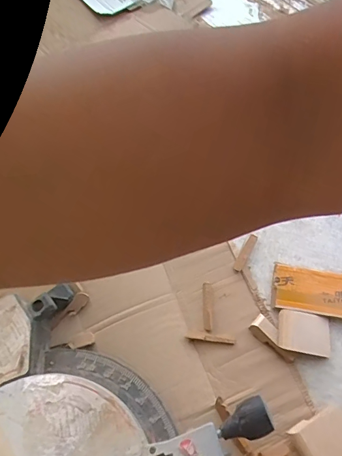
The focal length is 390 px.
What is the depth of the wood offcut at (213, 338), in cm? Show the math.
Opposite edges: (185, 335), (235, 340)
Actual size ≈ 6.9 cm
Size in the image = √((235 − 185)² + (340 − 335)²) = 50 px
Distance = focal length × actual size ÷ size in the image = 390 × 6.9 ÷ 50 = 53.8 cm
